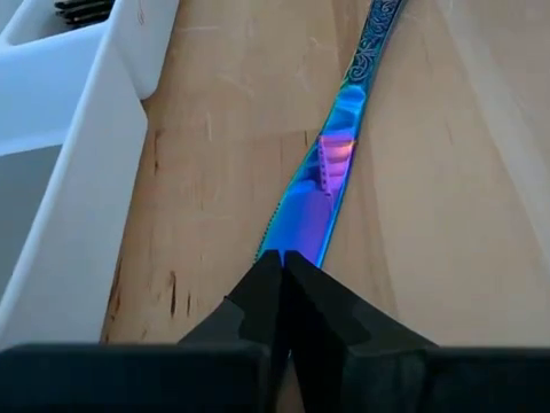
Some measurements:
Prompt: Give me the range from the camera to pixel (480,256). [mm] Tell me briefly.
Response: Roughly 100 mm.

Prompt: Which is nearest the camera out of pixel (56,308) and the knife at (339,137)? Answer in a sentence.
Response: It looks like pixel (56,308) is nearer.

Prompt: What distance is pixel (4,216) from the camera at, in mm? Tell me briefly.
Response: Around 145 mm.

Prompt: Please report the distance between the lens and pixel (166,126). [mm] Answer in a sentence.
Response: It's about 151 mm away.

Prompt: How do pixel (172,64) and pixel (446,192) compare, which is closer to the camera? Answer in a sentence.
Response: That would be pixel (446,192).

